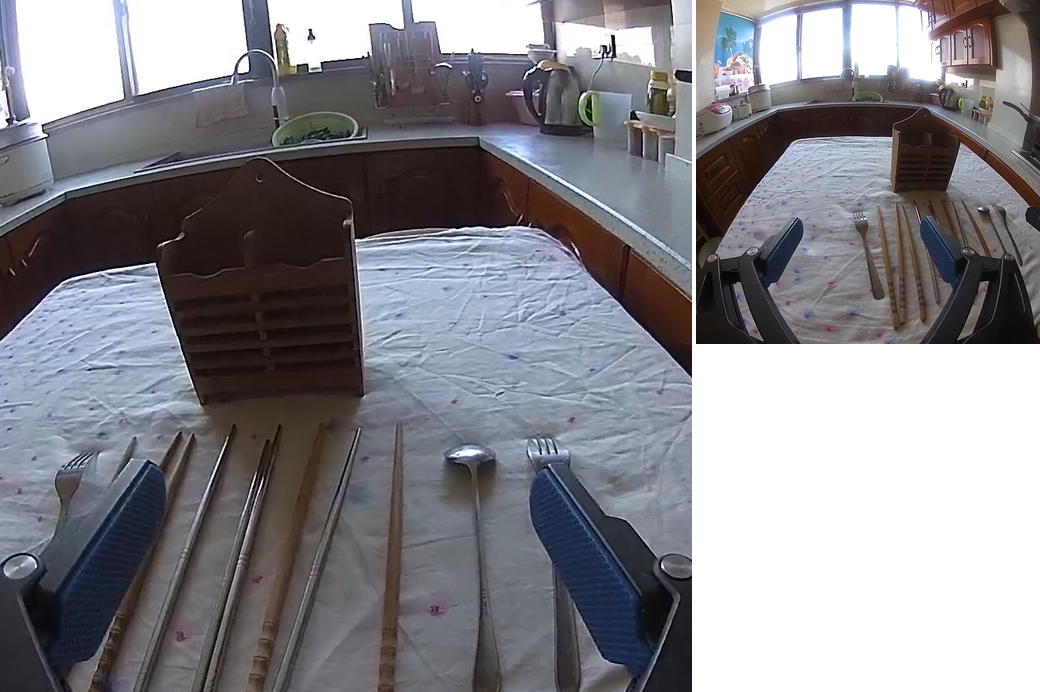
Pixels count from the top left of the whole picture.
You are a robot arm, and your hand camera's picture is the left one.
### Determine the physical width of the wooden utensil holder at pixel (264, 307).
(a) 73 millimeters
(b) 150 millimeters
b

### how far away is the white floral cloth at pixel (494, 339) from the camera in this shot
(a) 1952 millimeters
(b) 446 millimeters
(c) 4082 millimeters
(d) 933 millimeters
b

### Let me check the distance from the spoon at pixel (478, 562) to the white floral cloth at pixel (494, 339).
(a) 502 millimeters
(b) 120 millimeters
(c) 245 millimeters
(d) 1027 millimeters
c

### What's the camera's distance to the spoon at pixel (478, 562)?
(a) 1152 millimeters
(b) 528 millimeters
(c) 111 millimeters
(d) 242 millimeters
d

